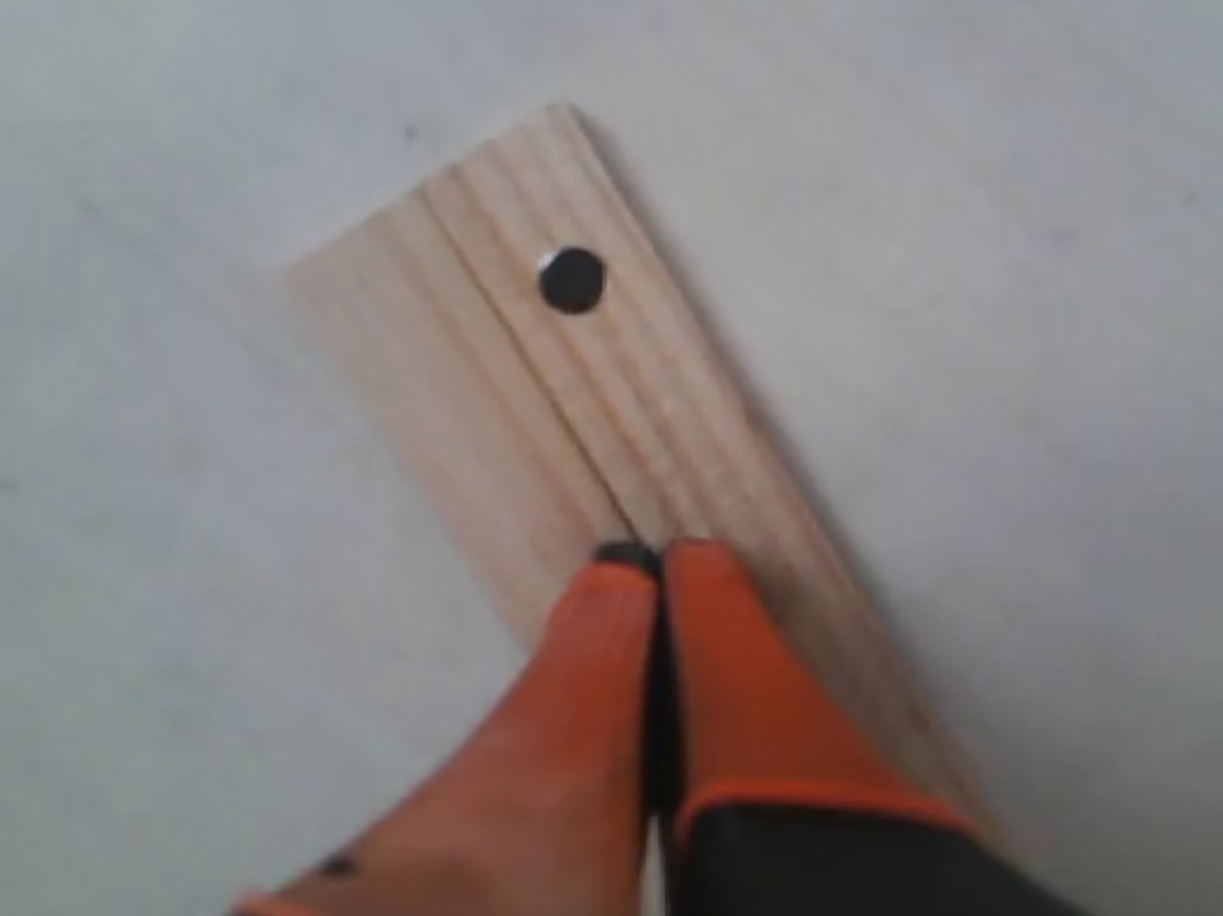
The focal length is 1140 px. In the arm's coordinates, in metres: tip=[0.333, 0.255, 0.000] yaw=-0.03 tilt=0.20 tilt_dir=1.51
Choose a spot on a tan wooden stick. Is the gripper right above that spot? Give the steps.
Tan wooden stick: at (605, 417)
Where the gripper would land: (661, 578)
Gap right in the picture ≈ -0.007 m
Gap up in the picture ≈ 0.020 m
Picture right, in the arm's axes = (cos(yaw), sin(yaw)) = (cos(-0.03), sin(-0.03)) = (1.000, -0.030)
Picture up, in the arm's axes = (-sin(yaw), cos(yaw)) = (0.030, 1.000)
Move = gap right * picture right + gap up * picture up = -0.007 * (1.000, -0.030) + 0.020 * (0.030, 1.000) = (-0.006, 0.020) m
New position = tip + move = (0.333, 0.255) + (-0.006, 0.020) = (0.327, 0.275) m
Distance to move = sqrt((-0.006)^2 + 0.020^2) = 0.021 m
Lined up (within 0.02 m)? 0.021 >= 0.02, so no
